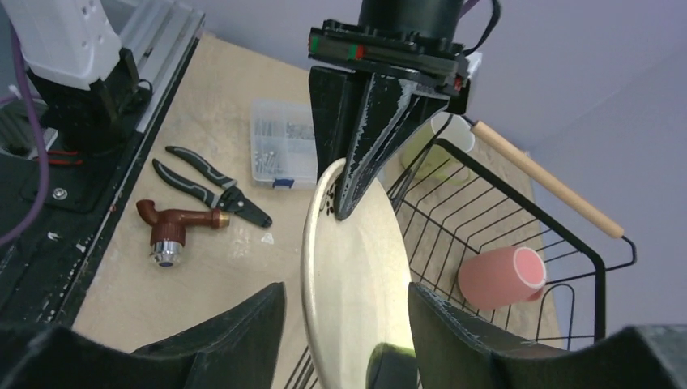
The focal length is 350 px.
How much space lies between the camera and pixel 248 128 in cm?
54.6

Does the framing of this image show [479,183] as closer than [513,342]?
No

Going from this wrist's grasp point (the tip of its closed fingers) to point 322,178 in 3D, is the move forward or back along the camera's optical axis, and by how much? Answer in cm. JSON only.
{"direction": "forward", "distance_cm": 2.9}

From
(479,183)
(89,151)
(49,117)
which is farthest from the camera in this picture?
(479,183)

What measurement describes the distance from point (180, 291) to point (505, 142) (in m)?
0.439

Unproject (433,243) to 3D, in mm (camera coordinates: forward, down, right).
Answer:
(581, 73, 138)

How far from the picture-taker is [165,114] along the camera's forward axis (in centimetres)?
50.3

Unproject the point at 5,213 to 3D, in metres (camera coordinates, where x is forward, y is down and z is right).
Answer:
(0.376, 0.016, -0.373)

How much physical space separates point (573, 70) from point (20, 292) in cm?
85.4

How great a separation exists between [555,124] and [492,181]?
14.85 inches

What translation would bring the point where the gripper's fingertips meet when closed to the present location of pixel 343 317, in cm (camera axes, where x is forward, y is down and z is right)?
(2.9, 2.3, -0.1)

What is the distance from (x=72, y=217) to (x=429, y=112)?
1.377 feet

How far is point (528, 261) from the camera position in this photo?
471 mm

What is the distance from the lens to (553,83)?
0.655 metres

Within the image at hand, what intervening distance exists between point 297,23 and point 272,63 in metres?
0.080

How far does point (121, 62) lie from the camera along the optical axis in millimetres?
358

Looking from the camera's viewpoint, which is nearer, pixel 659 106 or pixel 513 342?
pixel 513 342

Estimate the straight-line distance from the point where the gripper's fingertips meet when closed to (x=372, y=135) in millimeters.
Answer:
77

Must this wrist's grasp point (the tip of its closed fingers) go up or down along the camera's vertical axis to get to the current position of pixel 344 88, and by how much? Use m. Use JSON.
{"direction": "up", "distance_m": 0.093}

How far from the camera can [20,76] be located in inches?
12.62

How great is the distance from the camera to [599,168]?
25.53 inches

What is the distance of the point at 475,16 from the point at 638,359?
0.637m

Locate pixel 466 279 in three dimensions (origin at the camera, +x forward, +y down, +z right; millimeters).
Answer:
(524, 120, 174)

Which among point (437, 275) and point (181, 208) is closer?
point (181, 208)

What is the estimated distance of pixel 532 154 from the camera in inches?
32.06

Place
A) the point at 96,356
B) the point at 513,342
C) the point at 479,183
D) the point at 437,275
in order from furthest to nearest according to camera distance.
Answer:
the point at 479,183
the point at 437,275
the point at 513,342
the point at 96,356

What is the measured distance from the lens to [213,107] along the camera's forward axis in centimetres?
53.8
